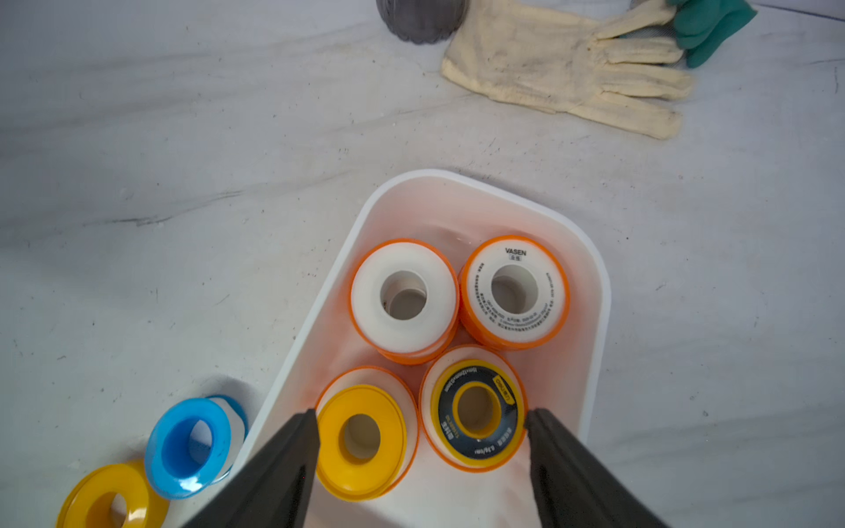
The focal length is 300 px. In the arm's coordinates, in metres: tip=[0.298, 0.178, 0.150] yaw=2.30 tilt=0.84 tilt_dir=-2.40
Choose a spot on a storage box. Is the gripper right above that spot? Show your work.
Storage box: pixel (429, 174)
Going straight down, the gripper lands at: (421, 404)
Gap right in the image ≈ 0.005 m
Gap up in the image ≈ 0.139 m
Image right, in the arm's axes = (cos(yaw), sin(yaw)) = (cos(2.30), sin(2.30)) = (-0.666, 0.746)
Image up, in the arm's axes = (-sin(yaw), cos(yaw)) = (-0.746, -0.666)
Move = gap right * image right + gap up * image up = 0.005 * (-0.666, 0.746) + 0.139 * (-0.746, -0.666) = (-0.107, -0.089) m
New position = tip + move = (0.298, 0.178) + (-0.107, -0.089) = (0.191, 0.089) m
Length of the move = sqrt((-0.107)^2 + (-0.089)^2) = 0.139 m
Lined up (within 0.02 m)? 0.139 >= 0.02, so no
